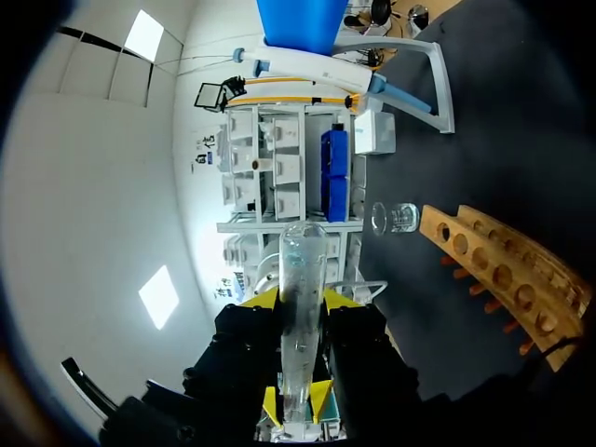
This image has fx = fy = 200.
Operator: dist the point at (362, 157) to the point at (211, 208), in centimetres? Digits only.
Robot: 191.6
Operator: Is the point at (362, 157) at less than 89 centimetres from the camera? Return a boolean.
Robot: False
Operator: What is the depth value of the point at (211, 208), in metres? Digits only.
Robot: 2.342
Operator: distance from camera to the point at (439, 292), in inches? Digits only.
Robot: 10.2
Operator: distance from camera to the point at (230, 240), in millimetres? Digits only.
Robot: 2098
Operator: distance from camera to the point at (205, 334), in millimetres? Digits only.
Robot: 2678
